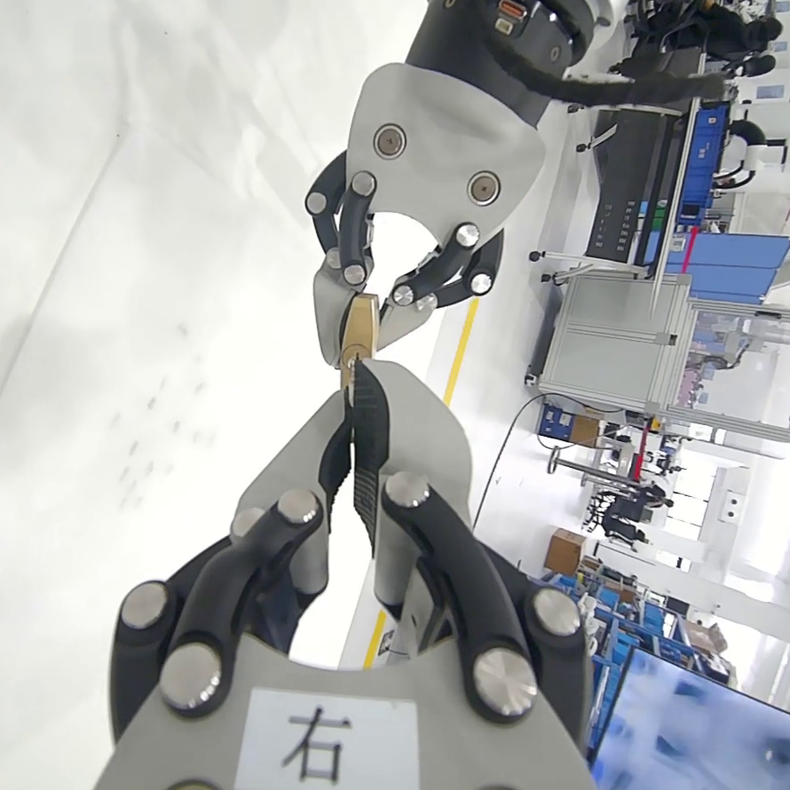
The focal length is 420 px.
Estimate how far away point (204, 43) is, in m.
0.24
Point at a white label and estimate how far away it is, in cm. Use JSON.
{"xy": [306, 746], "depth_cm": 5.2}
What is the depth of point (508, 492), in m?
3.30
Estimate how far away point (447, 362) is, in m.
2.11
